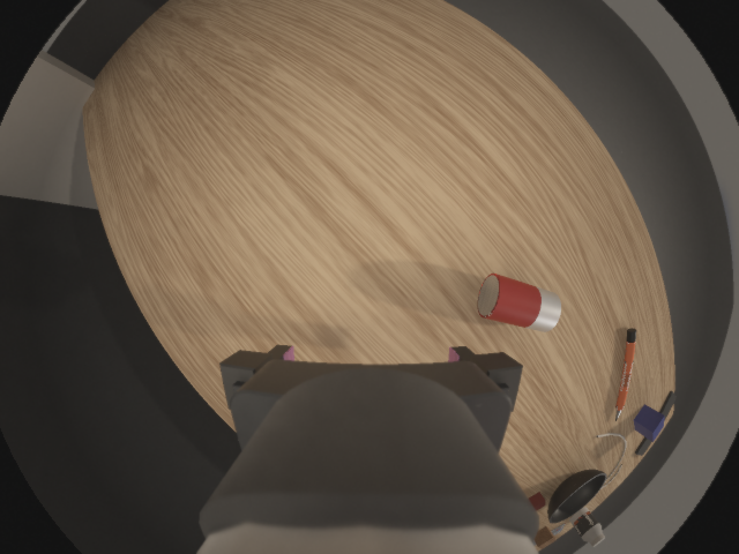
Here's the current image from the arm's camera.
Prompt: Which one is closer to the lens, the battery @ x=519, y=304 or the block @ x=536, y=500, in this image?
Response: The battery.

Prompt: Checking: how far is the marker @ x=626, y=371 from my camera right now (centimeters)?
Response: 17.2 cm.

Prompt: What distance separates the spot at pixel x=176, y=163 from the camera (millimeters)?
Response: 178 mm.

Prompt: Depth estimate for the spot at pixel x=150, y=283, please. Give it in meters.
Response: 0.185 m.

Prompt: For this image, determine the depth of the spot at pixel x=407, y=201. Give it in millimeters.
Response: 177 mm.

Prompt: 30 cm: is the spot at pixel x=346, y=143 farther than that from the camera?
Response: Nope.

